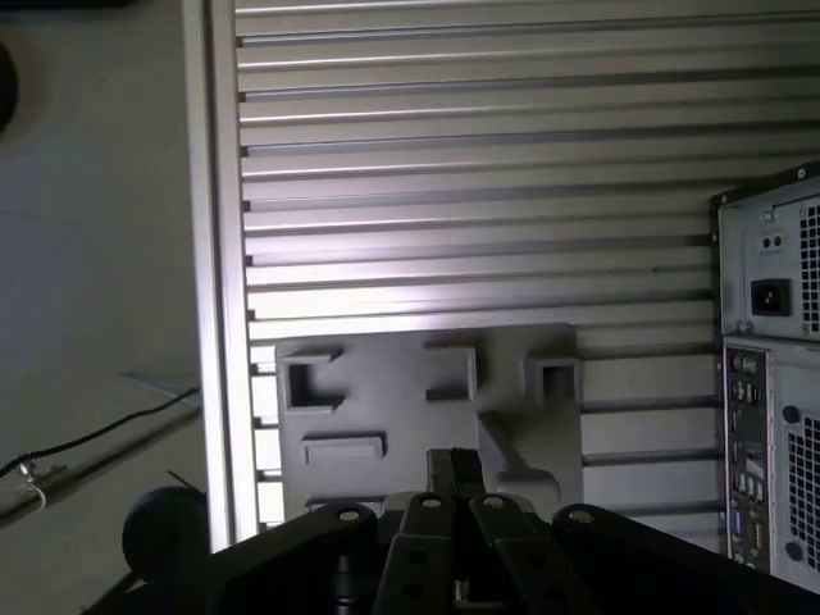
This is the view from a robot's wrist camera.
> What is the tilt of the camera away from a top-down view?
approximately 1 degree
